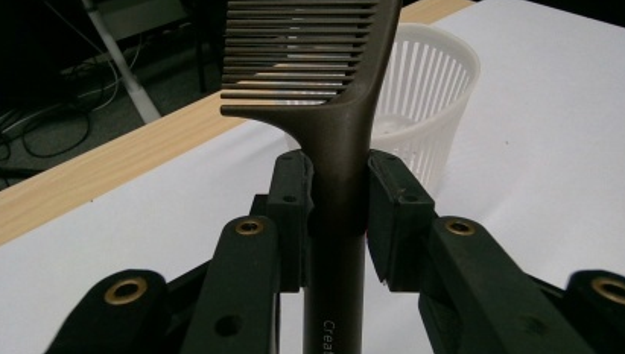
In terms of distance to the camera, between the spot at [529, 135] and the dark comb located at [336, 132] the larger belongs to the spot at [529, 135].
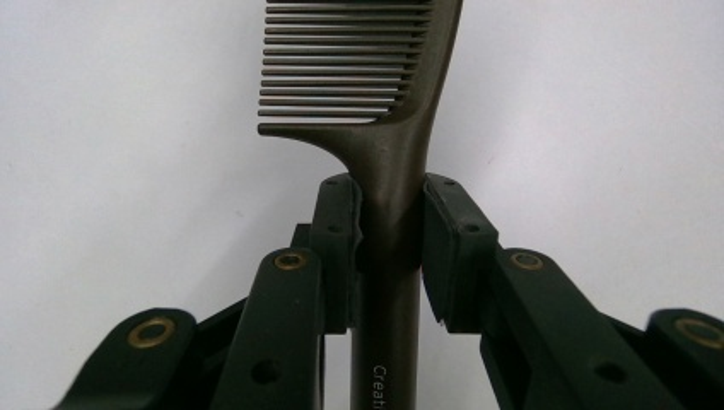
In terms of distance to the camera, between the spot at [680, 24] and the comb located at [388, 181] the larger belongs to the spot at [680, 24].
